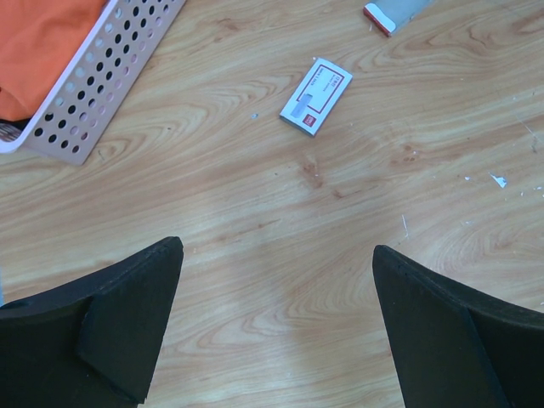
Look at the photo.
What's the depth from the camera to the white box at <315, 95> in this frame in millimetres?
309 millimetres
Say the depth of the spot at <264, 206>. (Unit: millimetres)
311 millimetres
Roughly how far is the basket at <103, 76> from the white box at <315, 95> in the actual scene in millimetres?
193 millimetres
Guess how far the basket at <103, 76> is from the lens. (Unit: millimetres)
295 millimetres
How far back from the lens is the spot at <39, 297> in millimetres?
80 millimetres
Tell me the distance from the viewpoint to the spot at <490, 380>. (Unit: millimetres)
65 millimetres
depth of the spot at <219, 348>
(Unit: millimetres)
294 millimetres
